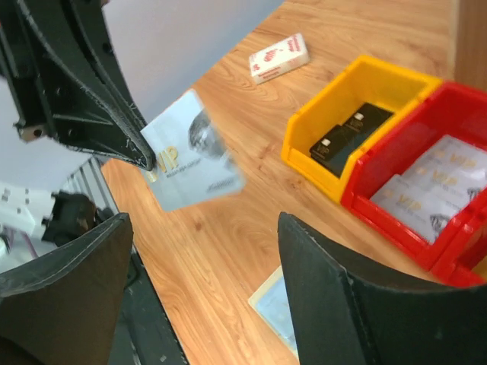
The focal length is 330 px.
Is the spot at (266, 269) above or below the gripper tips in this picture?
below
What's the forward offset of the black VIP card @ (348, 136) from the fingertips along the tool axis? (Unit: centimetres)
27.3 centimetres
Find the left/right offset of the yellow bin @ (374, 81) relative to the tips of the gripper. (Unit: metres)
right 0.246 metres
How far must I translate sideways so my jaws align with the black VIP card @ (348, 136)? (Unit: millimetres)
right 215 millimetres
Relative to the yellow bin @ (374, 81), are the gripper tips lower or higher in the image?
lower
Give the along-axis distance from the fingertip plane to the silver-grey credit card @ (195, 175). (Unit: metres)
0.041 metres
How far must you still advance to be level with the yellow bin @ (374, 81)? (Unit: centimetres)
32.1 centimetres
